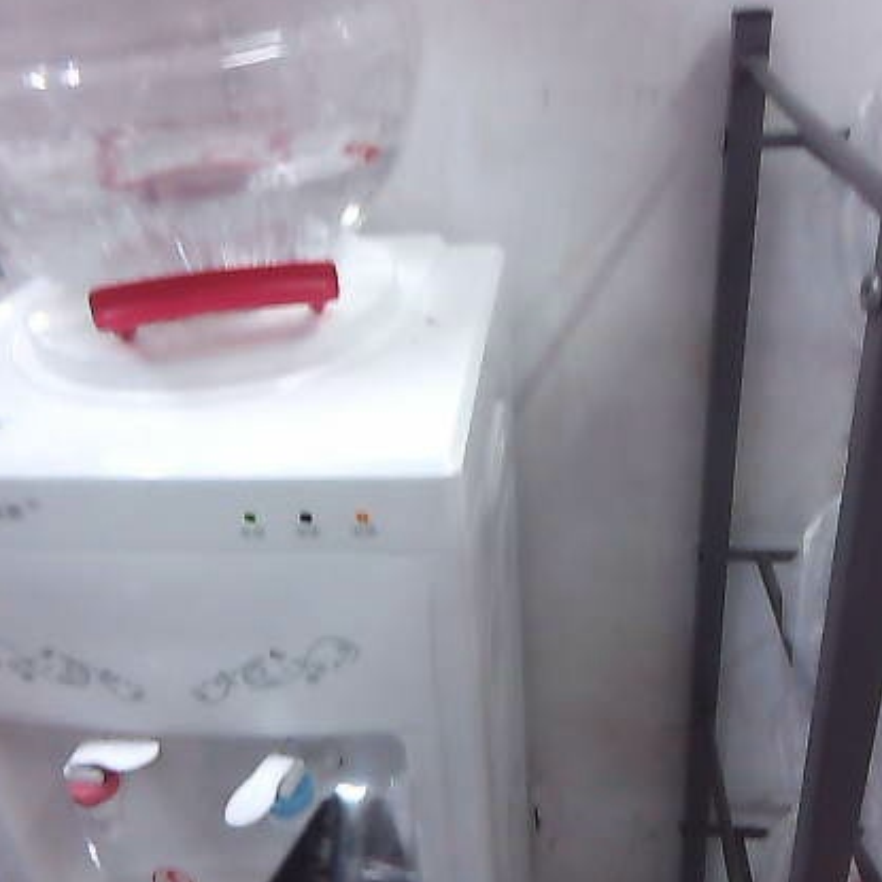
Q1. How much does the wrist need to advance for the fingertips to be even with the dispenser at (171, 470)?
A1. 27.4 cm.

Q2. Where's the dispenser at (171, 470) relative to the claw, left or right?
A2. Left.

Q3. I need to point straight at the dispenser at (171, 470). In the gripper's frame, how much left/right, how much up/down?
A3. 10.7 cm left, then 13.9 cm down.

